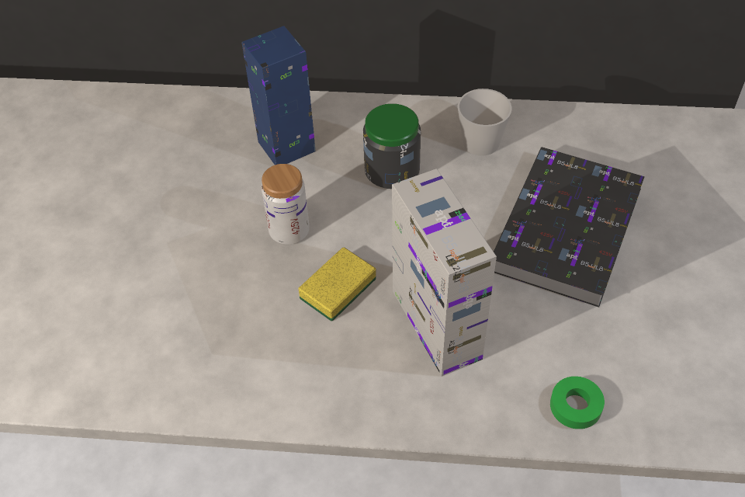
What distance separates the box at [441, 270] from the camera? -> 113 centimetres.
Tell me how far into the scene the jar at [285, 203] sits, measured from the camera. -> 136 centimetres.
Which one is less deep in the scene, the point at [417, 226] or the point at [562, 194]? -> The point at [417, 226].
Tell me: the point at [330, 279] or the point at [265, 31], which is nearer the camera? -> The point at [330, 279].
Report the depth value at the point at [570, 181]. -> 147 centimetres.
Tell me how far into the scene the point at [311, 119] sits, measured from the camera. -> 150 centimetres.
